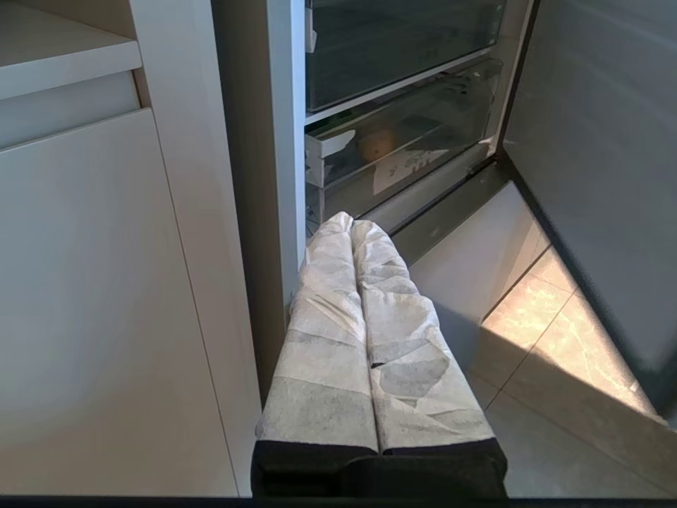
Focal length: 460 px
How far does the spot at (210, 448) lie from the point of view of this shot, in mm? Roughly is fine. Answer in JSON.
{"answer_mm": 635}

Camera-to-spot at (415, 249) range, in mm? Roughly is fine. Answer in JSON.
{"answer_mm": 697}

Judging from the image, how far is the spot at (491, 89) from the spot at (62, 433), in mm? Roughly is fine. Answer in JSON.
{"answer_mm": 817}

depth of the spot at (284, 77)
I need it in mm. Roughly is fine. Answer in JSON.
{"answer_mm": 428}

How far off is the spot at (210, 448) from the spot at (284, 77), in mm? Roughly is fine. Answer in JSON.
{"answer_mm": 500}

